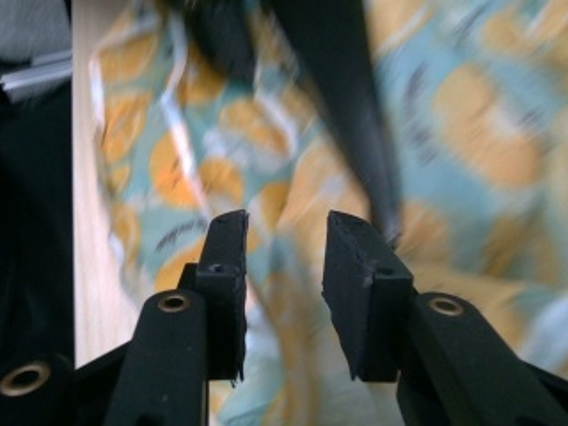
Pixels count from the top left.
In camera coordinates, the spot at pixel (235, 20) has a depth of 7.9 in.
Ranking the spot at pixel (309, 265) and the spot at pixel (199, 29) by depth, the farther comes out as the spot at pixel (199, 29).
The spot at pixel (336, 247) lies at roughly 3.7 in from the camera.
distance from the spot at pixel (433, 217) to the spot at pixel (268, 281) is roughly 3.1 in
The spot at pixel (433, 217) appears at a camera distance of 7.0 in.
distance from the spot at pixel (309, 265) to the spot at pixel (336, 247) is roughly 3.3 in
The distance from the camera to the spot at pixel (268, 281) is 6.8 in.
